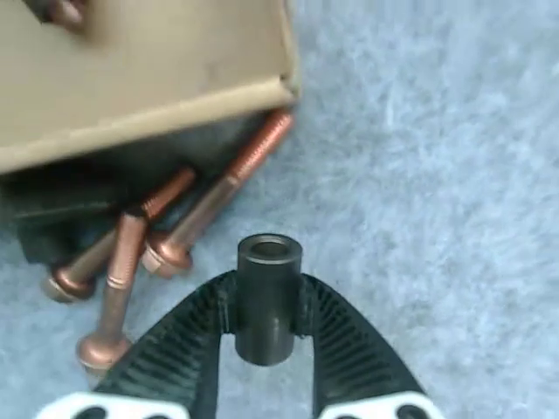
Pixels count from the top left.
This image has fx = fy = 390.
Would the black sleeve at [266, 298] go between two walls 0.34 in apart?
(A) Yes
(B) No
B
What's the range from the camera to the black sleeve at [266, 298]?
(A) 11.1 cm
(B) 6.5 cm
A
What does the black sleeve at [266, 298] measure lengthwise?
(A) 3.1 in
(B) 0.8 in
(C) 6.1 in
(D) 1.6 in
D
